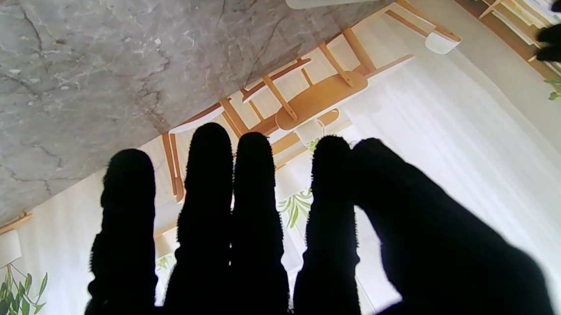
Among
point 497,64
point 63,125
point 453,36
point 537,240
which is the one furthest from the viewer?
point 453,36

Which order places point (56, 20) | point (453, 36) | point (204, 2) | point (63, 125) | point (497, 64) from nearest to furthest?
1. point (56, 20)
2. point (204, 2)
3. point (63, 125)
4. point (497, 64)
5. point (453, 36)

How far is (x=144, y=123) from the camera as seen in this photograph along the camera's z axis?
0.445 meters

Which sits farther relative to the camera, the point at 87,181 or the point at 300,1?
the point at 87,181

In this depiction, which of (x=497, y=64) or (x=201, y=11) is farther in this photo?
(x=497, y=64)

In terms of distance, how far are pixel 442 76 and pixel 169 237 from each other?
564mm

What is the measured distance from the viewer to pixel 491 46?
0.485 metres

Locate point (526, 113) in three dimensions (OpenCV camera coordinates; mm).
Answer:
(380, -69, 444)

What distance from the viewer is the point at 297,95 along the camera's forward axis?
0.521m

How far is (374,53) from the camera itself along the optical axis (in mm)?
518

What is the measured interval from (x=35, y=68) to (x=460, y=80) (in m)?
0.579

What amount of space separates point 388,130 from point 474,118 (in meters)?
0.130

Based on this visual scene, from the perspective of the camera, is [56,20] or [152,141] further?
[152,141]

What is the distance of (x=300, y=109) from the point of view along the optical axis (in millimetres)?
508

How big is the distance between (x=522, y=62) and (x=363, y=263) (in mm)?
419

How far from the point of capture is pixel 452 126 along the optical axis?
17.94 inches

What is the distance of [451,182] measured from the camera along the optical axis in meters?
0.432

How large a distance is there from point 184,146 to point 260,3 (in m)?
0.321

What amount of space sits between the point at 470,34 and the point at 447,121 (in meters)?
0.175

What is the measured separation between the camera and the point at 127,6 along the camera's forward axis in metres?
0.218

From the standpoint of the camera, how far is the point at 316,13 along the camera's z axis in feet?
1.365

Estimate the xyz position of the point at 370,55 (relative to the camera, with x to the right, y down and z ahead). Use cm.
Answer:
(16.5, -19.0, 51.8)

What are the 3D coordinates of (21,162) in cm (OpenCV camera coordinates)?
(-36.1, 0.7, 34.5)
